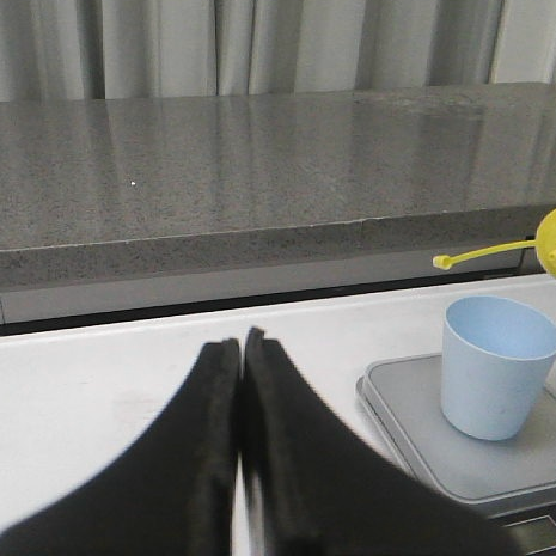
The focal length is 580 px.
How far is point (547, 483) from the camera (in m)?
0.387
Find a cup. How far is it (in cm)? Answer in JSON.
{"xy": [498, 364], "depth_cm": 37.4}
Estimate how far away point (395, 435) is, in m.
0.435
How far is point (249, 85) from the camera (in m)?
1.184
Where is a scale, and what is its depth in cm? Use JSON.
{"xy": [545, 481], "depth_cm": 38.9}
